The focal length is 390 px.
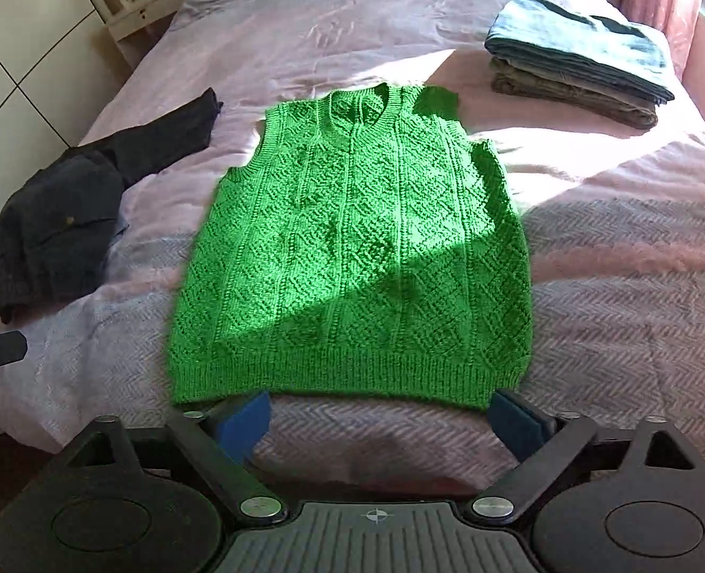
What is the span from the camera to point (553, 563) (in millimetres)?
40

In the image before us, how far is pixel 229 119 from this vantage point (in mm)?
701

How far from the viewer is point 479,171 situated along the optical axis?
1.628 ft

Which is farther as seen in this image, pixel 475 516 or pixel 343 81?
pixel 343 81

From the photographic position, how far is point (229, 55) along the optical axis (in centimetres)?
85.8

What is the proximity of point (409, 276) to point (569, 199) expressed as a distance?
222mm

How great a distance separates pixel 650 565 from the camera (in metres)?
0.034

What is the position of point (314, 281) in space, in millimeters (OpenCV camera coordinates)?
(-43, -6, 444)

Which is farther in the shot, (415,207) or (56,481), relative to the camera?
(415,207)

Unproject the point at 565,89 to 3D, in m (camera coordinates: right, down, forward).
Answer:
(0.329, -0.316, 0.512)

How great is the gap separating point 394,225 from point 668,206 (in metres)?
0.354

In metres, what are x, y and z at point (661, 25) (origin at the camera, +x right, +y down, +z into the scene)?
(1.139, -1.017, 0.916)

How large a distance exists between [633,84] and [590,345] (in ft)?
1.399

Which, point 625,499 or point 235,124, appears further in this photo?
point 235,124

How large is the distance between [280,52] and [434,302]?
2.408 ft

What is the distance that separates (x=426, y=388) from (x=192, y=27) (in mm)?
1377

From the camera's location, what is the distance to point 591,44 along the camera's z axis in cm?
47.3

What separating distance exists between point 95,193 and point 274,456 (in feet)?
1.774

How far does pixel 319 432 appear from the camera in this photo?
33.5 centimetres

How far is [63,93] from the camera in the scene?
57.92 inches

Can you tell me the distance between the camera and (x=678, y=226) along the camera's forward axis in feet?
1.182

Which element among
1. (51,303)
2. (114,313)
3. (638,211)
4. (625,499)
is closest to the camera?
(625,499)

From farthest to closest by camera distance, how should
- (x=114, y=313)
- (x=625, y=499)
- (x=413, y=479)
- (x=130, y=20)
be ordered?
(x=130, y=20) > (x=114, y=313) > (x=413, y=479) > (x=625, y=499)
